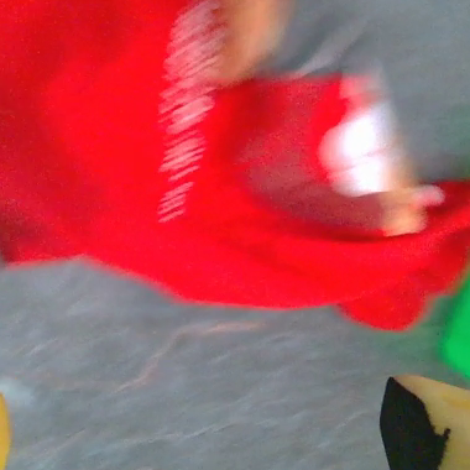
### Looking at the image, is the red t-shirt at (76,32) situated on the gripper's left or right? Tell me briefly.
I'm going with left.

### How far do you have to raise or lower the gripper, in its own frame, to point straight at the red t-shirt? Use mm. Tell me briefly.
56 millimeters up in the tool frame.

### If we only count the gripper's forward direction, how far is the red t-shirt from the fingertips? Use mm. Tell me briefly.
143 millimeters or so.

